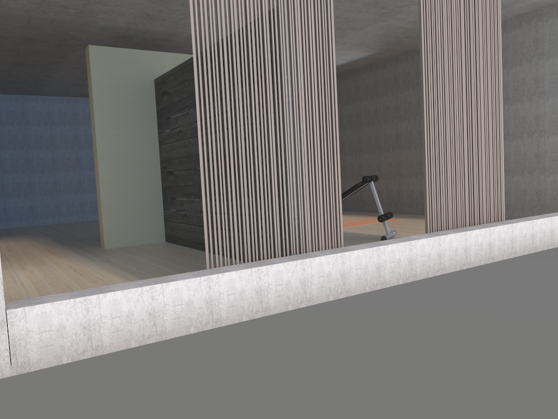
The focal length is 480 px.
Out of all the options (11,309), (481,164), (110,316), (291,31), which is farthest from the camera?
(481,164)

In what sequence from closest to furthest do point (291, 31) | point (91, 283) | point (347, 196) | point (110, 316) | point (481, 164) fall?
point (110, 316) < point (291, 31) < point (91, 283) < point (481, 164) < point (347, 196)

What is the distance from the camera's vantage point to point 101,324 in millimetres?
2451

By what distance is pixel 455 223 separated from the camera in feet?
14.0

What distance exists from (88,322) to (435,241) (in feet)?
8.58

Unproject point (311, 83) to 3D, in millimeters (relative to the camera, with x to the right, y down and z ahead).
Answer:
(227, -880, 3386)

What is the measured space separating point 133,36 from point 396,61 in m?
4.45

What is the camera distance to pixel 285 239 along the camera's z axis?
13.2 feet

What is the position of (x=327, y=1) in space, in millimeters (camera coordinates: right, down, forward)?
(346, -1472, 3430)

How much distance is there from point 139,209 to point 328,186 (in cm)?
352

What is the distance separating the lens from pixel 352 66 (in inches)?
357

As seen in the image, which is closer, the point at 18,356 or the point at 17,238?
the point at 18,356

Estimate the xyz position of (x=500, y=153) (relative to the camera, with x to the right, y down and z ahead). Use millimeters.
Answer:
(2111, -537, 4605)

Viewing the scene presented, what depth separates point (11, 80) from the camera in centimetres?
873

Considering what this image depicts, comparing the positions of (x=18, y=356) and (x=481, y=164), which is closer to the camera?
(x=18, y=356)

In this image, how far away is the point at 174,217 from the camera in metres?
6.13

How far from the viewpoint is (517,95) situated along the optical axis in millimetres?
6655

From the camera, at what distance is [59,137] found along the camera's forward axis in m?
10.6

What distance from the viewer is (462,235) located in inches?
158

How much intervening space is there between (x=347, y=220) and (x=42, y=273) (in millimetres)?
4868

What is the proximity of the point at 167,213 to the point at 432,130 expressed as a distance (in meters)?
3.64

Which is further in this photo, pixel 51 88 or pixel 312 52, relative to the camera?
pixel 51 88

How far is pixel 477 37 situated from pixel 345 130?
5.36 meters
